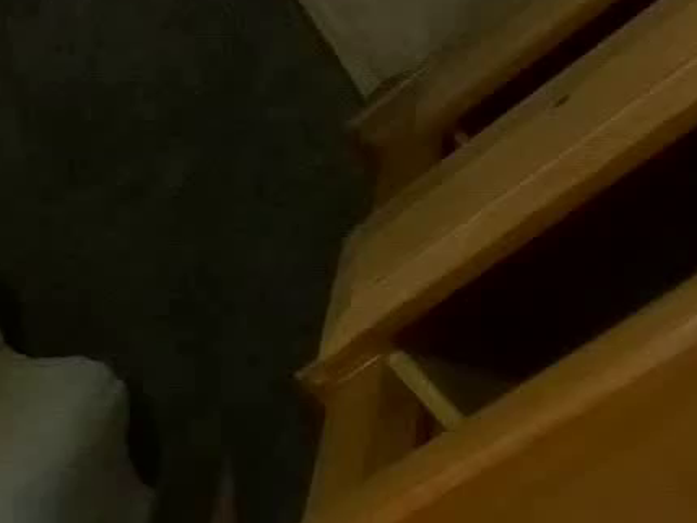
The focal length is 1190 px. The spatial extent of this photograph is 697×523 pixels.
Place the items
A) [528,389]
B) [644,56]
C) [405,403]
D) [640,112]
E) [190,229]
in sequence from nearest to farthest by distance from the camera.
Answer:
[528,389], [640,112], [644,56], [405,403], [190,229]

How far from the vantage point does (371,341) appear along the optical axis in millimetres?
573

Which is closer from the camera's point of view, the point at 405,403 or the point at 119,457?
the point at 405,403

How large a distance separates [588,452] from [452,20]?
826 millimetres

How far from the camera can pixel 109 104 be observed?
133.9cm

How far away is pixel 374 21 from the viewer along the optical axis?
123.3 cm

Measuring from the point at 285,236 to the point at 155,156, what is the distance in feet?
0.56

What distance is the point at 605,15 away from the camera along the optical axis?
0.92m

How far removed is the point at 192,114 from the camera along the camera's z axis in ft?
4.34

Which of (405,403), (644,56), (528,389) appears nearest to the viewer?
(528,389)

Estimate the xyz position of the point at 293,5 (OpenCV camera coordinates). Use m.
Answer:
(-0.058, -0.267, 1.258)

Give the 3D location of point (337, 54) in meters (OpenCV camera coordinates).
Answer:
(-0.013, -0.218, 1.267)

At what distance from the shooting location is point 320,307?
1377 millimetres

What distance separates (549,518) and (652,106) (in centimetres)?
18.1

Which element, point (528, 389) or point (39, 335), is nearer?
point (528, 389)

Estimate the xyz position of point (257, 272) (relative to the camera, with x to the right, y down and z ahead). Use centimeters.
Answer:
(-10.6, 1.3, 137.5)

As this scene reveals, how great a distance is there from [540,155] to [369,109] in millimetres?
609

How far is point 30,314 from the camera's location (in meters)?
1.45

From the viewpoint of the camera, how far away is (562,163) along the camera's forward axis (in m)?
0.54

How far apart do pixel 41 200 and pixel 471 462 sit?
1.02 m

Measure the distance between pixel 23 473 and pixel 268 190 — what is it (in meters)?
0.41

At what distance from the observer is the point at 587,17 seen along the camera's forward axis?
2.950 ft
